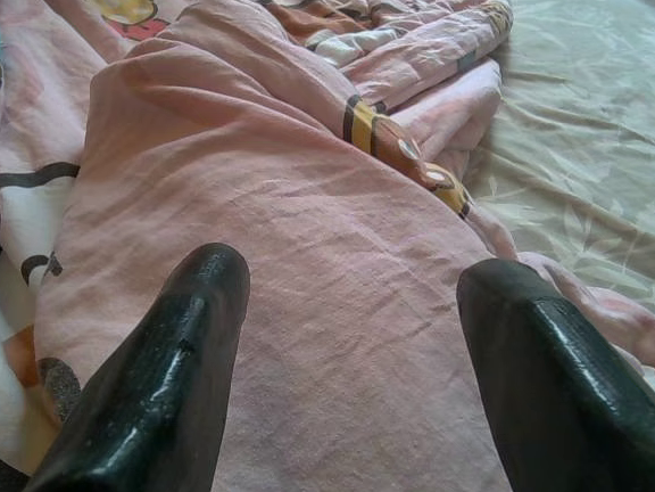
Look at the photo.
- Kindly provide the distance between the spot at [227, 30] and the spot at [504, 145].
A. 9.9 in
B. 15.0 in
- A
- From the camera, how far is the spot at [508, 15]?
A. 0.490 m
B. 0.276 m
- A
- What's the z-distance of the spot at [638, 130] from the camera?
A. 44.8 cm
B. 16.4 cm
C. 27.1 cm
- A
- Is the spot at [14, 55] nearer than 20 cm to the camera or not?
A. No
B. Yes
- A
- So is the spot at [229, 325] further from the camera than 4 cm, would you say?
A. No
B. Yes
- B
